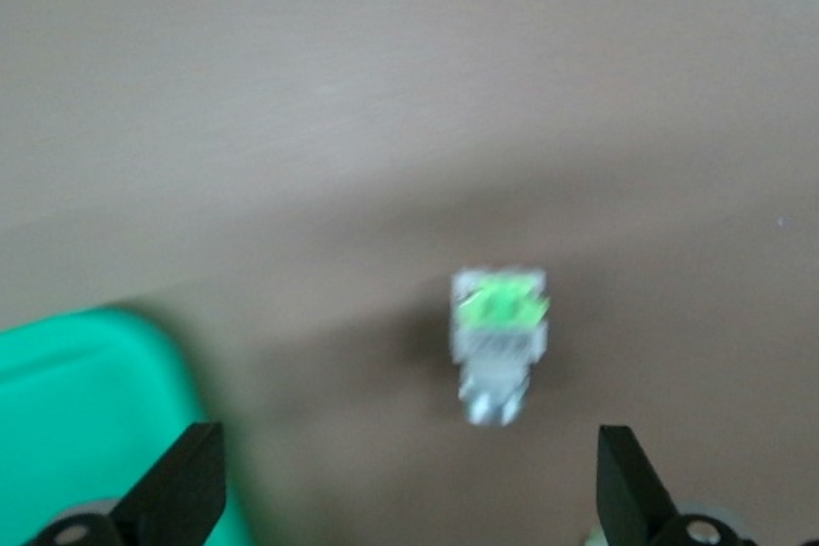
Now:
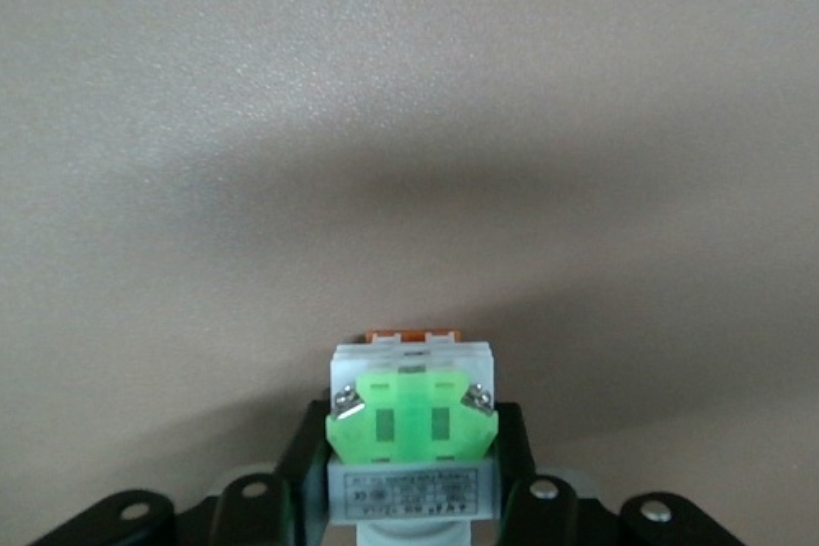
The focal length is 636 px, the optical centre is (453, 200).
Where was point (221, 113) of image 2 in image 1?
[426, 136]
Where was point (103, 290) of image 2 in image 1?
[358, 225]
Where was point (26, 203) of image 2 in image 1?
[324, 178]
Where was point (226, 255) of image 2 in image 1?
[423, 210]
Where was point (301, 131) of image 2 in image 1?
[466, 147]
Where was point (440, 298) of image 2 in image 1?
[533, 239]
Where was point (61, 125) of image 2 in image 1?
[345, 138]
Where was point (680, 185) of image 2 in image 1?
[664, 185]
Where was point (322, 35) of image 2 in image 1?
[481, 98]
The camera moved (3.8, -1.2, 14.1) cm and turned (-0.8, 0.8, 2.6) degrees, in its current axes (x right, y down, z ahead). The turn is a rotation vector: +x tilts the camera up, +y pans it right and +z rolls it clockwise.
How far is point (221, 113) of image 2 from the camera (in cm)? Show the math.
Match in image 1: (426, 136)
Lens distortion: small
With the camera's turn undone = (426, 136) rotated by (0.8, -0.8, -2.6) degrees = (414, 128)
Shift in x = 414 − 221 = 193 px
Pixels from centre = 414 − 453 = -39 px
Depth = (focal length × move right − pixels from centre × move ahead) ÷ shift = (636 × 3.8 − (-39) × 14.1) ÷ 193 = (2416.8 − (-549.9)) ÷ 193 = 2966.7 ÷ 193 = 15.4 cm
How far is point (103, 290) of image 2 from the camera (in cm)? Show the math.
Match in image 1: (358, 225)
Lens distortion: small
With the camera's turn undone = (358, 225) rotated by (0.8, -0.8, -2.6) degrees = (350, 221)
Shift in x = 350 − 103 = 247 px
Pixels from centre = 350 − 453 = -103 px
Depth = (focal length × move right − pixels from centre × move ahead) ÷ shift = (636 × 3.8 − (-103) × 14.1) ÷ 247 = (2416.8 − (-1452.3)) ÷ 247 = 3869.1 ÷ 247 = 15.7 cm
